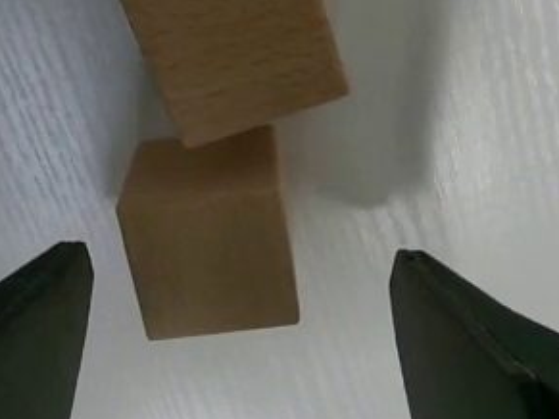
the spot at pixel (227, 396) distance from lens (millimetres) = 189
the spot at pixel (223, 112) compared to the spot at pixel (477, 377), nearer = spot at pixel (477, 377)
the spot at pixel (0, 152) range from camera (millimetres) = 156
distance camera to the spot at pixel (488, 152) (millimetres) = 161
measured depth of the spot at pixel (536, 20) (millimetres) = 147
3D dist the spot at pixel (544, 77) to the spot at pixel (0, 152) (millimetres) = 113
Euclidean distance the spot at pixel (223, 112) to the spot at pixel (227, 396) (millimetres) = 90
the spot at pixel (544, 77) depth (from camera) (millimetres) = 153
